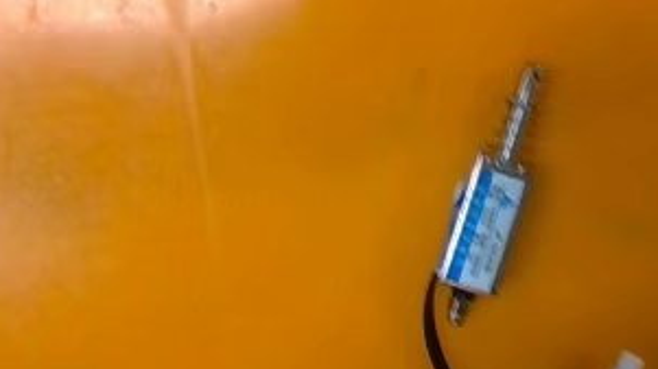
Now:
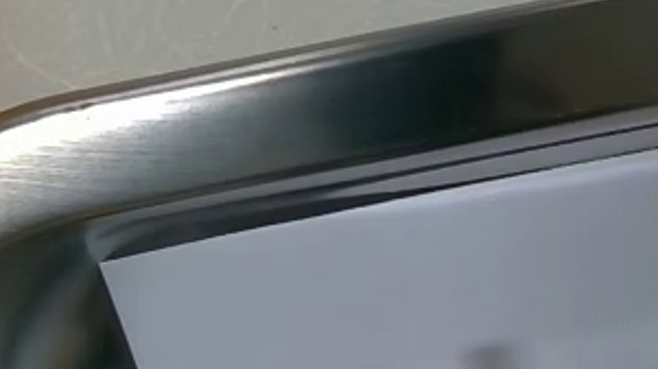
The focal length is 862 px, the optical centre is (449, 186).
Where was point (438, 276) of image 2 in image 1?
out of view
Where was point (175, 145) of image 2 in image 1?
out of view
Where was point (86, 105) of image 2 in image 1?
out of view
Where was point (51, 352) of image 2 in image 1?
out of view
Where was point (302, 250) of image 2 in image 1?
out of view
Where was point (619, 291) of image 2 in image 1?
out of view
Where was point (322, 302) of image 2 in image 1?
out of view
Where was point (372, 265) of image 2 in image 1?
out of view
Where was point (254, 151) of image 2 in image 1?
out of view
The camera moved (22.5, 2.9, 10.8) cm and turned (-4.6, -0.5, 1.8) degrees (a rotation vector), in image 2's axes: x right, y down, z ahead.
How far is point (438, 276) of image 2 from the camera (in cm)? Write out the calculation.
Match in image 1: out of view, so can't triangulate
Depth ≈ 11.9 cm
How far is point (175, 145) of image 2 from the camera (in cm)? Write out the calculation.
Match in image 1: out of view, so can't triangulate
Depth ≈ 8.3 cm
